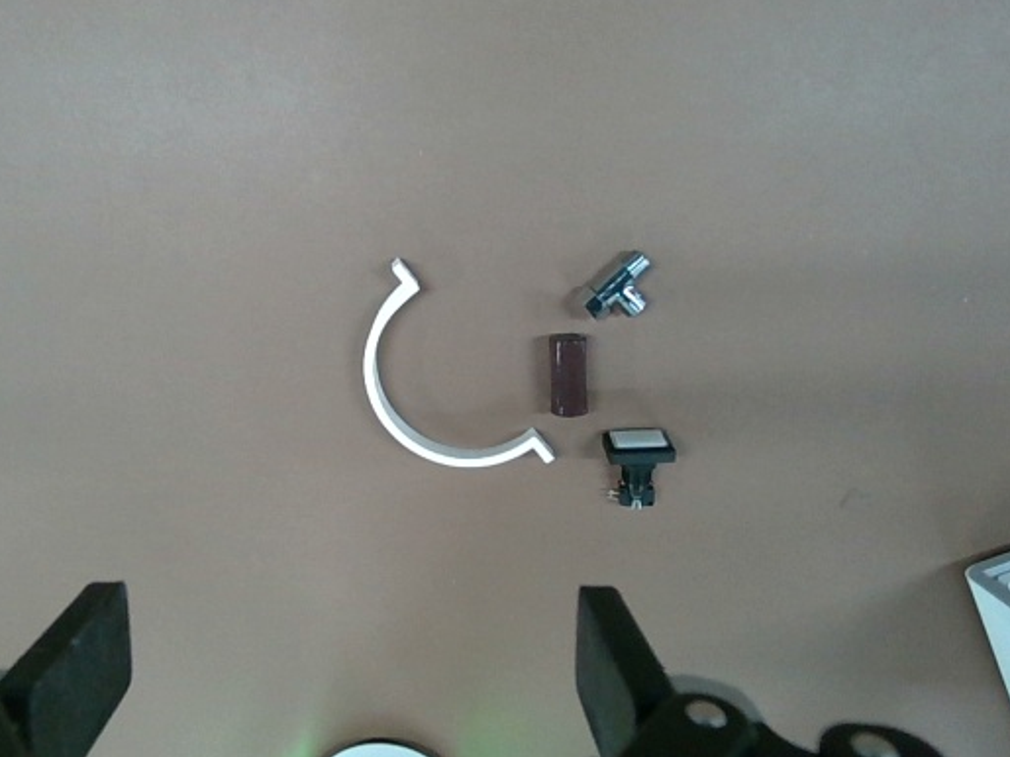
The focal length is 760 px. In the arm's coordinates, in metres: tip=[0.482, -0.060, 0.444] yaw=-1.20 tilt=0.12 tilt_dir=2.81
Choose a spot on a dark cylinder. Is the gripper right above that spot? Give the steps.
Dark cylinder: at (565, 348)
Spot straight below the gripper: (433, 316)
Offset right in the picture ≈ 0.101 m
Offset up in the picture ≈ -0.021 m
Picture right, in the arm's axes = (cos(yaw), sin(yaw)) = (cos(-1.20), sin(-1.20)) = (0.362, -0.932)
Picture up, in the arm's axes = (-sin(yaw), cos(yaw)) = (0.932, 0.362)
Move = offset right × picture right + offset up × picture up = 0.101 × (0.362, -0.932) + (-0.021) × (0.932, 0.362) = (0.017, -0.102) m
New position = tip + move = (0.482, -0.060) + (0.017, -0.102) = (0.499, -0.162) m
Distance to move = √(0.017² + (-0.102)²) = 0.103 m
Lined up (within 0.02 m)? 0.103 ≥ 0.02, so no
